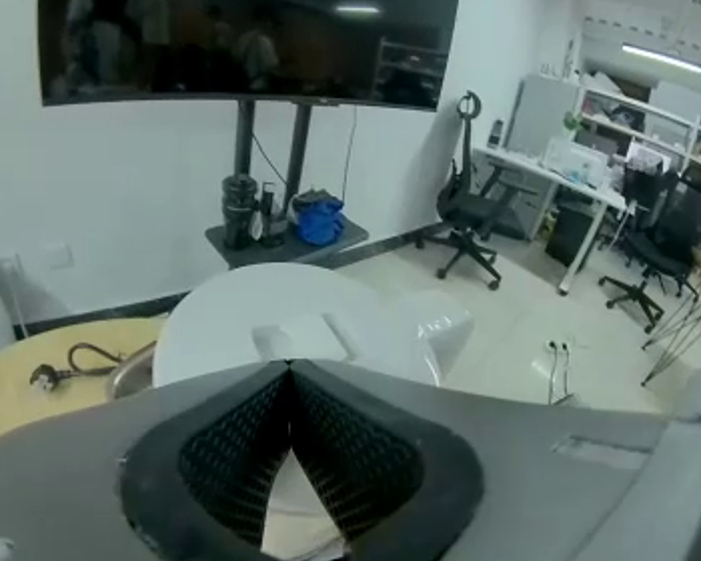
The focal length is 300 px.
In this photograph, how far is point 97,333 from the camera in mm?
320

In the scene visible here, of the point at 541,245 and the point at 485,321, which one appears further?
the point at 541,245

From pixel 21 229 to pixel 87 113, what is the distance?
1.446 feet

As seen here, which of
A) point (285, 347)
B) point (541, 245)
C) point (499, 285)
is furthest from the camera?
point (541, 245)

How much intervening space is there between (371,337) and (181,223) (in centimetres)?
107.0

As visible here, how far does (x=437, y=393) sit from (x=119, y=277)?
121.7 centimetres

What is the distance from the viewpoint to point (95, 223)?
2.483 feet

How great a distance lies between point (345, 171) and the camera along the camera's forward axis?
4.719 feet

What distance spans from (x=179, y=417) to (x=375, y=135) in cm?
158.0

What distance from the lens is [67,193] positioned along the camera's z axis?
637 millimetres

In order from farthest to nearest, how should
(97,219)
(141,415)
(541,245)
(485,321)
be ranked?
(541,245), (485,321), (97,219), (141,415)

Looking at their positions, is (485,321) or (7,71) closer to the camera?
(7,71)

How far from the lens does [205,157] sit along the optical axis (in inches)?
35.25

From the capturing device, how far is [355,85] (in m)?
0.686

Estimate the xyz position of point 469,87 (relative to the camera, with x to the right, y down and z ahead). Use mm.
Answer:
(881, -1248, 1787)

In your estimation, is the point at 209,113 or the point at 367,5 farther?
the point at 209,113

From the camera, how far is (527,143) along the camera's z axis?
97.78 inches

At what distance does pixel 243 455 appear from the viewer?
0.083 meters

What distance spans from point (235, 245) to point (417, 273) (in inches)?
59.96

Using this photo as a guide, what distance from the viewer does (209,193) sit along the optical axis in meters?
0.994

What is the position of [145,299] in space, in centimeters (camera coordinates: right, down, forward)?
(-82.0, 11.8, 107.4)

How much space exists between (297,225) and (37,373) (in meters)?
0.747

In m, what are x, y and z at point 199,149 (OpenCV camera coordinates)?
(-0.505, -0.432, 0.863)
